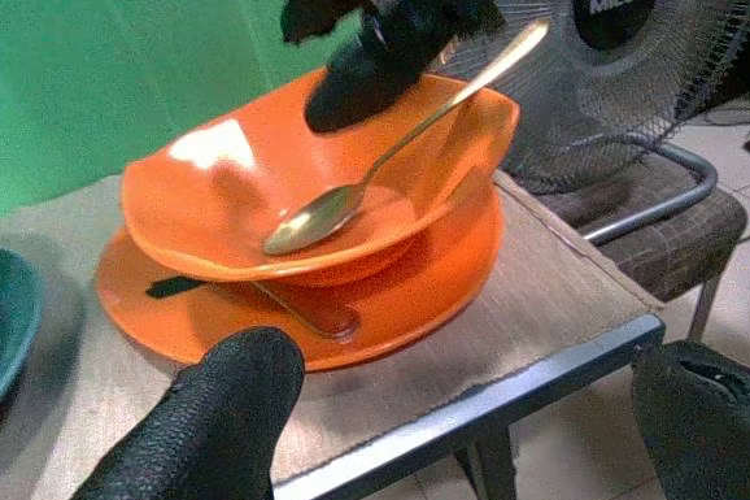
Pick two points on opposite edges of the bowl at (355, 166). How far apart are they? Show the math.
Physical size ≈ 16.8 cm
Edges: (158, 262), (502, 95)
Apparent size = √((502 − 158)² + (262 − 95)²) = 382 px
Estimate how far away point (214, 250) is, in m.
0.256
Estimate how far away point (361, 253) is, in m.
0.179
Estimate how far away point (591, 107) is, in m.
0.612
